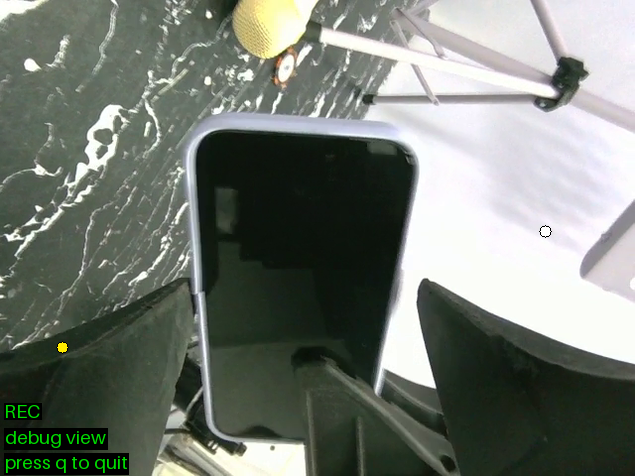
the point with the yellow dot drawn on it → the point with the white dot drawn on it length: 81.2 cm
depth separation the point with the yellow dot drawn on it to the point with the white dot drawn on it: 64.4 cm
